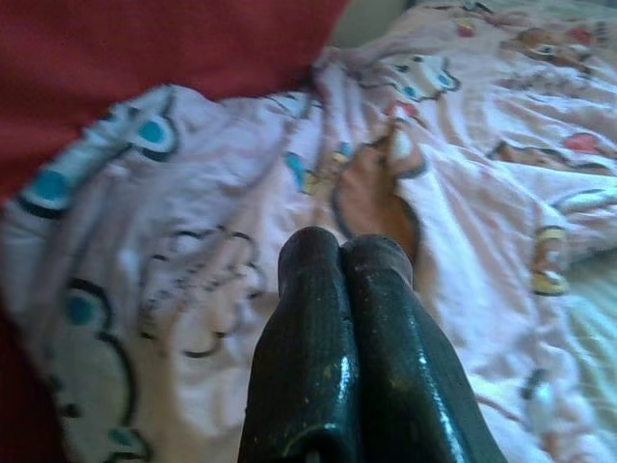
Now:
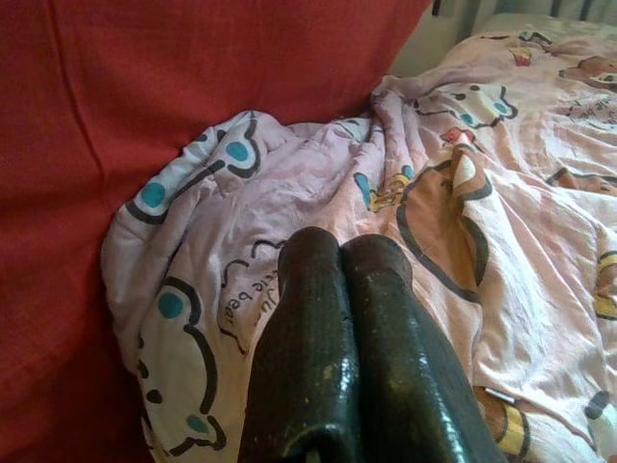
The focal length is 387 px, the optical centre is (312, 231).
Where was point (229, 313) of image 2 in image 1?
[148, 315]
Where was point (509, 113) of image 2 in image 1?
[452, 85]
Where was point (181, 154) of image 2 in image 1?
[82, 137]
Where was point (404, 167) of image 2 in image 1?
[342, 144]
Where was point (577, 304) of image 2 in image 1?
[514, 282]
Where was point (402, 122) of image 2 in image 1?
[342, 95]
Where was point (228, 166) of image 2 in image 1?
[141, 149]
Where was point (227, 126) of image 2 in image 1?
[139, 103]
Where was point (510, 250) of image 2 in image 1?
[446, 231]
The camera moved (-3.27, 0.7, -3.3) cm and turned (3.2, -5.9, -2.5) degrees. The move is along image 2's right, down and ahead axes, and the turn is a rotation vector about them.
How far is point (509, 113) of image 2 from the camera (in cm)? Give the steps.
In image 1: (452, 85)
Lens distortion: small
With the camera's turn undone = (452, 85) rotated by (-3.2, 5.9, 2.5) degrees = (502, 111)
Shift in x = 502 - 509 = -7 px, too small to triangulate
Estimated depth ~ 72.3 cm
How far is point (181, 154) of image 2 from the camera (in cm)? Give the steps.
In image 1: (82, 137)
Lens distortion: small
With the camera's turn undone = (82, 137) rotated by (-3.2, 5.9, 2.5) degrees = (139, 155)
Shift in x = 139 - 181 = -42 px
Pixels from centre = 139 - 312 = -173 px
Depth = (focal length * move right - pixels from centre * move ahead) / shift = (387 * (-3.27) - (-173) * (-3.3)) / (-42) = (-1265.49 - 570.9) / (-42) = -1836.39 / (-42) = 43.7 cm
